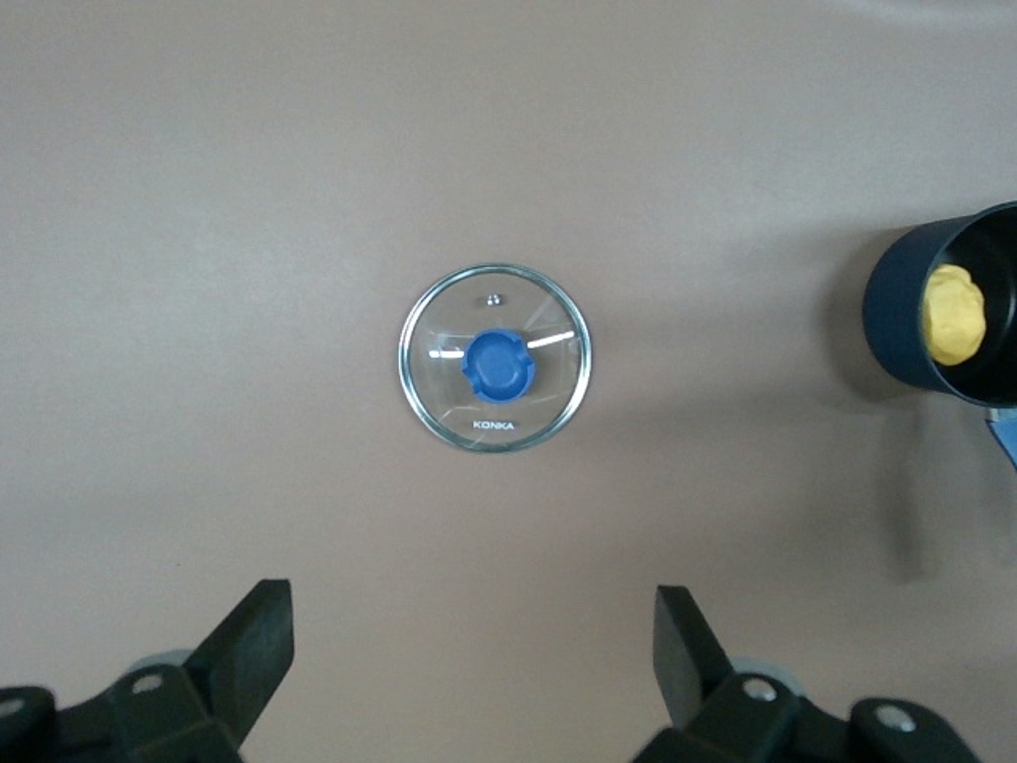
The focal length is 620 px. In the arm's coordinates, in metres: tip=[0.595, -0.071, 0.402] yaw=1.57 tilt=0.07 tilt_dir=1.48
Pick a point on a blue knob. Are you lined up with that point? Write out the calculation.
Blue knob: pixel (499, 369)
Going straight down, the gripper lands at: (470, 415)
Gap right in the image ~ 0.025 m
Gap up in the image ~ 0.045 m
Image right, in the arm's axes = (cos(yaw), sin(yaw)) = (cos(1.57), sin(1.57)) = (0.001, 1.000)
Image up, in the arm's axes = (-sin(yaw), cos(yaw)) = (-1.000, 0.001)
Move = gap right * image right + gap up * image up = 0.025 * (0.001, 1.000) + 0.045 * (-1.000, 0.001) = (-0.045, 0.025) m
New position = tip + move = (0.595, -0.071) + (-0.045, 0.025) = (0.550, -0.046) m
Length of the move = sqrt((-0.045)**2 + 0.025**2) = 0.051 m
Lined up (within 0.02 m)? 0.051 >= 0.02, so no
